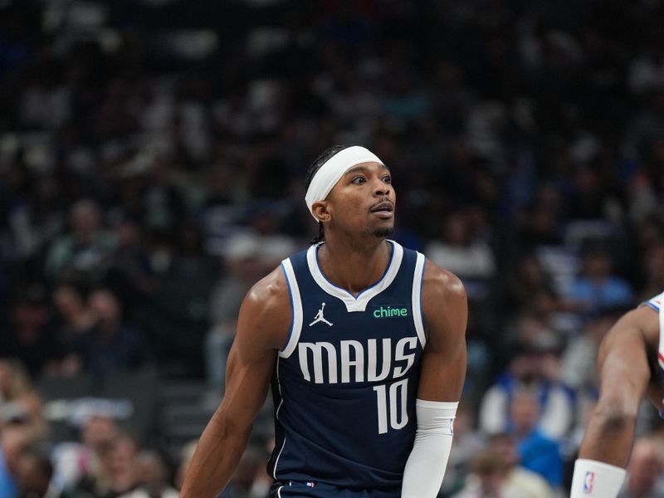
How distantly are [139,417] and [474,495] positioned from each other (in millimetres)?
5382

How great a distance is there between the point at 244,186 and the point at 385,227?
18155 mm

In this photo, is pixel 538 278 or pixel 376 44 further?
pixel 376 44

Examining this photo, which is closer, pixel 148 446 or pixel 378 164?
pixel 378 164

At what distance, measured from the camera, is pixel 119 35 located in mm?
33062

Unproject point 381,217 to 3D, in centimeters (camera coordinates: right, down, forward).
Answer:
(18, -11, 930)

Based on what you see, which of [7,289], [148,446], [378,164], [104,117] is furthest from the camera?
[104,117]

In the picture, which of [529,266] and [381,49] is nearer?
[529,266]

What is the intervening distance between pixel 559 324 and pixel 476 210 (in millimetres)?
3373

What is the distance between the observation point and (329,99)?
1212 inches

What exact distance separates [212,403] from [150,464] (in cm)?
511

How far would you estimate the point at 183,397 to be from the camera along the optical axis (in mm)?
22891

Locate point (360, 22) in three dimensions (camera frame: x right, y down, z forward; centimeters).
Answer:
(38, -299, 3362)

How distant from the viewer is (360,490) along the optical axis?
9.50m

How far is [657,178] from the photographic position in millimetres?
27187

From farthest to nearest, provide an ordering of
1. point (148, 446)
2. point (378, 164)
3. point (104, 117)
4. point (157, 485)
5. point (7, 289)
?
1. point (104, 117)
2. point (7, 289)
3. point (148, 446)
4. point (157, 485)
5. point (378, 164)

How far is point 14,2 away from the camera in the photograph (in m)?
33.1

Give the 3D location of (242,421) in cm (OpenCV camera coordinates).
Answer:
(-34, 66, 970)

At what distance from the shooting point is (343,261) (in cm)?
964

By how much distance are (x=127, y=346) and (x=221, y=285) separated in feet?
3.34

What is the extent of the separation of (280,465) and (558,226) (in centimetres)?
1661

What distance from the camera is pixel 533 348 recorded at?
21156mm

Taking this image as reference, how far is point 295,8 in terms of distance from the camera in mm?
34437
